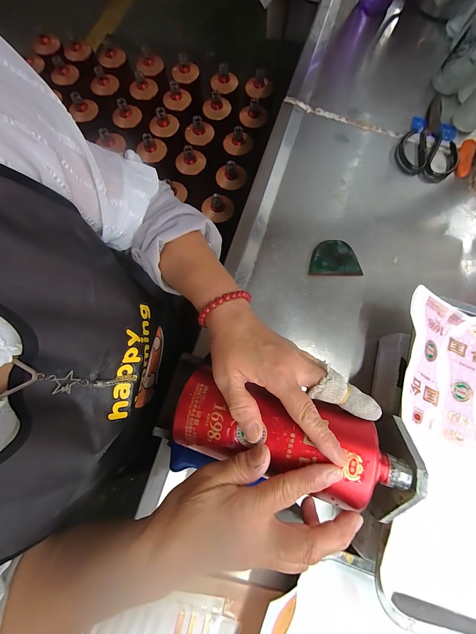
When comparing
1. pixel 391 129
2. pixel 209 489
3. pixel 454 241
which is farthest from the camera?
pixel 454 241

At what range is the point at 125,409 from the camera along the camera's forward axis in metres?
0.26

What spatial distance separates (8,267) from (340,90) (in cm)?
64.1

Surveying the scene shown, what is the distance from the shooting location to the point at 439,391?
1.007 ft

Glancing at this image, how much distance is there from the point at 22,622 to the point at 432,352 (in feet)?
1.57

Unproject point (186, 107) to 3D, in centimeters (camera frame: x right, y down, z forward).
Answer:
(-14.9, -60.2, 71.8)

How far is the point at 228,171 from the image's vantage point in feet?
2.07

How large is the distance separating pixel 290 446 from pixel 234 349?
0.302 feet

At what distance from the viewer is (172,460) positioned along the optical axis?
0.28 metres

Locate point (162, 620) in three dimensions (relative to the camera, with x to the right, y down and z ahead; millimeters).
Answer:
(-84, 339, 278)

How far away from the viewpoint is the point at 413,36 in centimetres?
55.4

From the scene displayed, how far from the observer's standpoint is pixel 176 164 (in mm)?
651

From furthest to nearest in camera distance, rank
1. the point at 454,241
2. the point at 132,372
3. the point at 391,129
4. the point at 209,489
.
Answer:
the point at 454,241
the point at 391,129
the point at 132,372
the point at 209,489

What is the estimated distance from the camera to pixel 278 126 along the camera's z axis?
1.481 ft

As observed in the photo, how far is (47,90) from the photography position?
18.6 centimetres

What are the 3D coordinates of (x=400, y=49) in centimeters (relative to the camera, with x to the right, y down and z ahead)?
(36.2, -59.7, 55.7)

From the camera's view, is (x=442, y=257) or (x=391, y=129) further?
(x=442, y=257)

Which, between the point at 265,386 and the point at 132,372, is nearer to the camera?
the point at 265,386

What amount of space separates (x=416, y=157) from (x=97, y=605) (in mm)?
738

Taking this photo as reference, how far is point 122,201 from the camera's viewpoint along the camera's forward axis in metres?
0.26

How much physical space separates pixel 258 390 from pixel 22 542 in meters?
0.22

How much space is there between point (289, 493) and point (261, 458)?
0.03 metres

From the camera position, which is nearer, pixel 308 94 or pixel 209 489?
pixel 209 489
